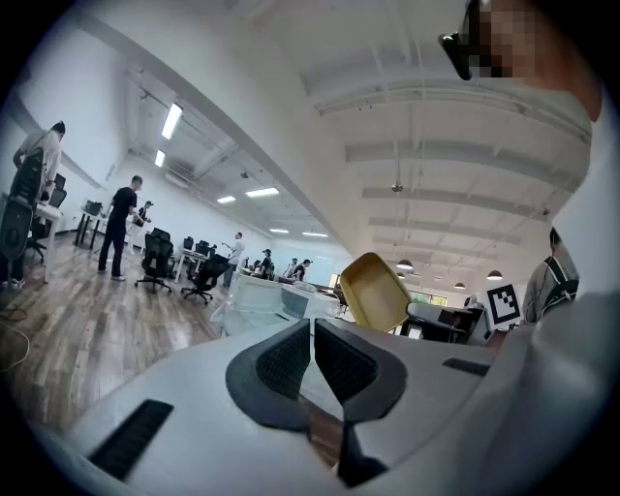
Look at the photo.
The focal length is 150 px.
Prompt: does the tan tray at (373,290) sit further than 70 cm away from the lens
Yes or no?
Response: No.

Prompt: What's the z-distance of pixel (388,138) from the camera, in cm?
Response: 204.4 cm.

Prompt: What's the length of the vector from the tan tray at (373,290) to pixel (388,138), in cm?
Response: 293.6 cm.

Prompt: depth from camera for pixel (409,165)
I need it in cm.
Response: 238.4 cm.

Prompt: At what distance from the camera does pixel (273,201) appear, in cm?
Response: 545.0 cm.

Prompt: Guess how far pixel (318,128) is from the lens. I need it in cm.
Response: 185.6 cm.

